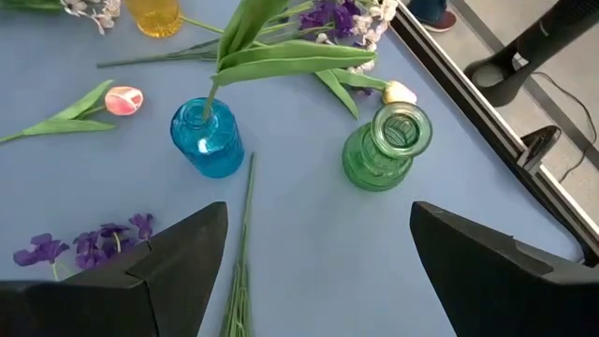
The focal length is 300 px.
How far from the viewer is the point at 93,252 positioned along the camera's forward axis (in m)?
0.292

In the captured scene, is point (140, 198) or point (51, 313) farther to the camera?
point (140, 198)

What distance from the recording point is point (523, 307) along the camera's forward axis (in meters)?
0.060

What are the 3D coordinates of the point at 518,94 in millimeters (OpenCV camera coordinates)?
(1039, -341, 1419)

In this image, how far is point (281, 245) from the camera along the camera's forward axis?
34.4 centimetres

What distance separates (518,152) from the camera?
1.248ft

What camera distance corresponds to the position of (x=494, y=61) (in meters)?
1.331

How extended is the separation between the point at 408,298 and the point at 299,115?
0.249 metres

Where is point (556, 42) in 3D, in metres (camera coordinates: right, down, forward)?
(0.918, -0.440, 1.072)

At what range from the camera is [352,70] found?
0.387 m

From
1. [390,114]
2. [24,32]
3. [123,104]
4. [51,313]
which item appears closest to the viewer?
[51,313]

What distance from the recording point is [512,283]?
63 millimetres

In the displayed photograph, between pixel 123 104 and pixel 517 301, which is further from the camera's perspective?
pixel 123 104

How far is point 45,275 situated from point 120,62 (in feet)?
0.874

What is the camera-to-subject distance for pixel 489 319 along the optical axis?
70 millimetres

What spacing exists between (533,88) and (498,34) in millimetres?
325

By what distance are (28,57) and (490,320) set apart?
541 millimetres

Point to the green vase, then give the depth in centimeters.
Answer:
(387, 146), 24.9 centimeters
